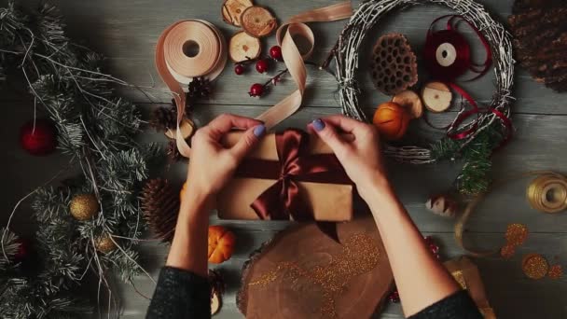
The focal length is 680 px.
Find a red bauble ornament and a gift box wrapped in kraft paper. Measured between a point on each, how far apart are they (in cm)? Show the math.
Red bauble ornament: pixel (38, 137), depth: about 105.8 cm
Gift box wrapped in kraft paper: pixel (288, 182), depth: about 98.2 cm
Gap in the image plane: about 39.1 cm
Depth gap = 105.8 - 98.2 = 7.6 cm
Total distance = sqrt(gap in the image plane^2 + depth gap^2) = sqrt(39.1^2 + 7.6^2) = 39.8 cm
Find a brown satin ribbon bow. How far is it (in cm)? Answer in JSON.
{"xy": [291, 176], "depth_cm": 98.0}
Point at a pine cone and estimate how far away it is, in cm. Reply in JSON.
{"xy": [160, 208], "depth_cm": 106.5}
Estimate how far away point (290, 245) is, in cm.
109.6
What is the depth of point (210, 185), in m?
0.96
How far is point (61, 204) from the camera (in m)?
1.07
